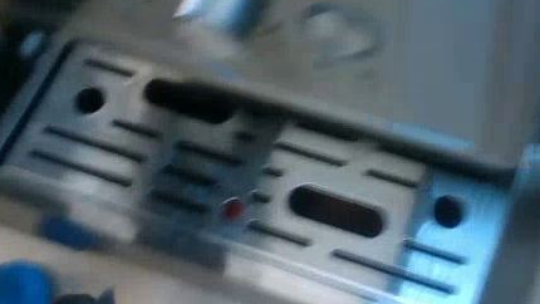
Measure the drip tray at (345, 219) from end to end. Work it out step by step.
Physical size ≈ 31.6 cm
Edges: (6, 119), (517, 301)
Size in pixels = √((517 − 6)² + (301 − 119)²) = 542 px
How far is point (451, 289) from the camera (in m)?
0.383
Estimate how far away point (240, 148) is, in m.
0.434
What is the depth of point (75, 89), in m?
0.466
